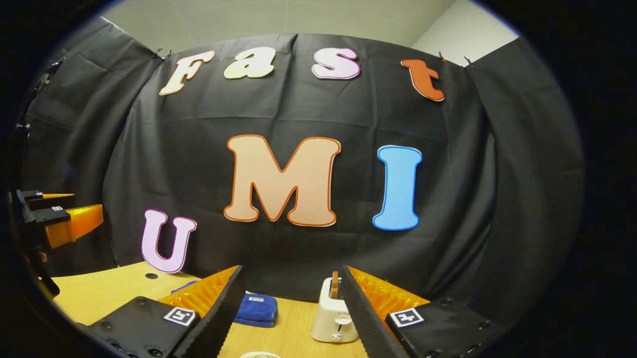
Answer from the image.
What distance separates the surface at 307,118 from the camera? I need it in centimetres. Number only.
67.2
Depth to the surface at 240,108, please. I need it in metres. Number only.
0.677
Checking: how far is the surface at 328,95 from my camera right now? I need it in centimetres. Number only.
69.3
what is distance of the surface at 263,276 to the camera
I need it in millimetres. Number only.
622
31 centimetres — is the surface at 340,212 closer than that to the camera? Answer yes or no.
no
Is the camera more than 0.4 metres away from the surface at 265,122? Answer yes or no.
yes
